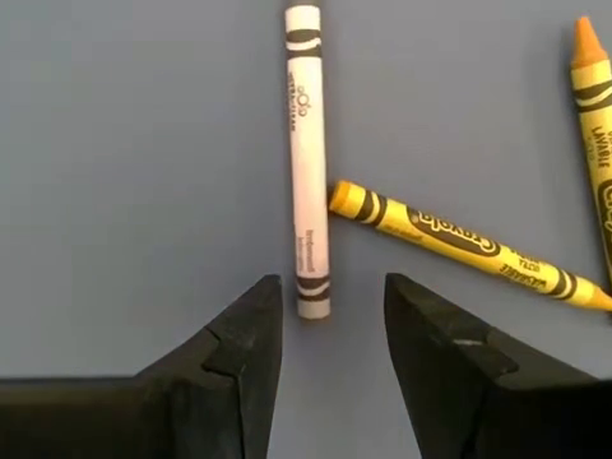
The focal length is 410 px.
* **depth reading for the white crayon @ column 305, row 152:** 103 mm
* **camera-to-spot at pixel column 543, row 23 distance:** 112 mm
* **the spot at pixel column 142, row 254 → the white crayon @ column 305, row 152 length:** 50 mm
